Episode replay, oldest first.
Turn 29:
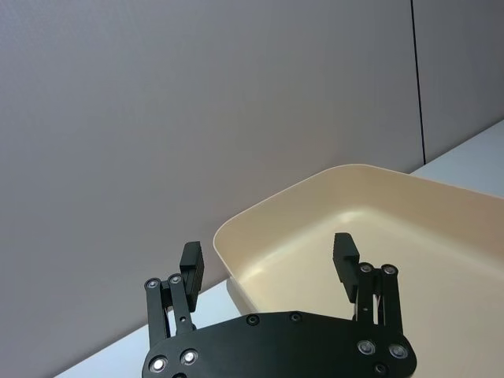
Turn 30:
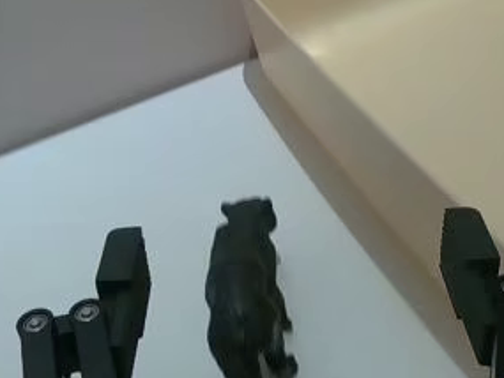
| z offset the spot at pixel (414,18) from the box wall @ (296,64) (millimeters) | 113 |
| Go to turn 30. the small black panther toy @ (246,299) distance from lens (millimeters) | 238 |
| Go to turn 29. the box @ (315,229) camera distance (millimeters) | 452 |
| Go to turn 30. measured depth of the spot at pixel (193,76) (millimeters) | 438 |
